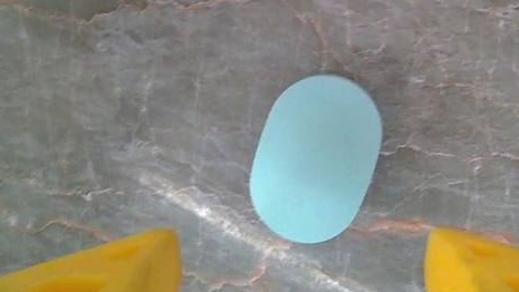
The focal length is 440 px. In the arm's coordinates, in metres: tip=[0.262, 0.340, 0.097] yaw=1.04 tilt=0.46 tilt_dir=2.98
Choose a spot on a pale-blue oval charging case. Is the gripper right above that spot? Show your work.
Pale-blue oval charging case: at (314, 158)
Going straight down, the gripper lands at: (332, 184)
Offset right in the image ≈ -0.006 m
Offset up in the image ≈ 0.008 m
Image right, in the arm's axes = (cos(yaw), sin(yaw)) = (cos(1.04), sin(1.04)) = (0.506, 0.862)
Image up, in the arm's axes = (-sin(yaw), cos(yaw)) = (-0.862, 0.506)
Move = offset right · image right + offset up · image up = -0.006 · (0.506, 0.862) + 0.008 · (-0.862, 0.506) = (-0.010, -0.001) m
Target = tip + move = (0.262, 0.340) + (-0.010, -0.001) = (0.252, 0.339) m
Length of the move = √((-0.010)² + (-0.001)²) = 0.010 m
Lined up (within 0.02 m)? 0.010 < 0.02, so yes
